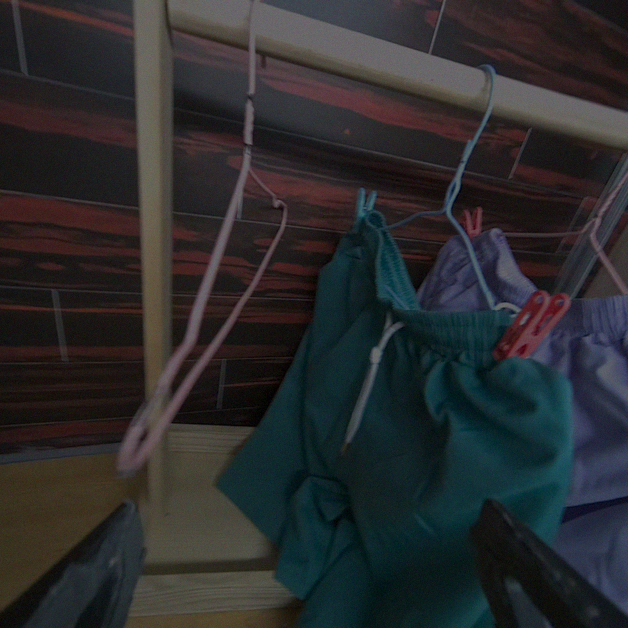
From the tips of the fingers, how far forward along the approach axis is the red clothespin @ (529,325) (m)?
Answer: 0.142 meters
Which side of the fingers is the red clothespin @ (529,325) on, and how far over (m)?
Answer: Right by 0.150 meters
